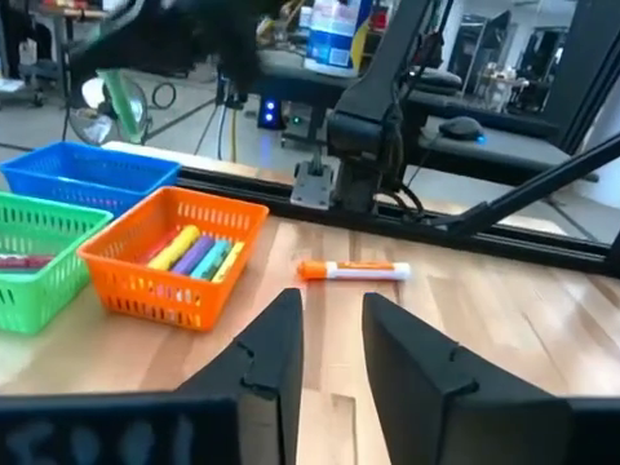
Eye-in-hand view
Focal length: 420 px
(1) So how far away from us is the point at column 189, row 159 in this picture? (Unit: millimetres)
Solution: 656 millimeters.
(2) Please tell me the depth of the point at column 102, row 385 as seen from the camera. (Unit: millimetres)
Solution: 263 millimeters.
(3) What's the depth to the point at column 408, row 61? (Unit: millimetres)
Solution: 500 millimeters.
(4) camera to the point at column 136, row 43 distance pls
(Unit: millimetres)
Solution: 271 millimeters.
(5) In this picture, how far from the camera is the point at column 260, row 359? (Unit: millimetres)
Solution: 68 millimeters.
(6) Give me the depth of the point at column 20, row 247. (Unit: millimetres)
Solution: 361 millimeters.
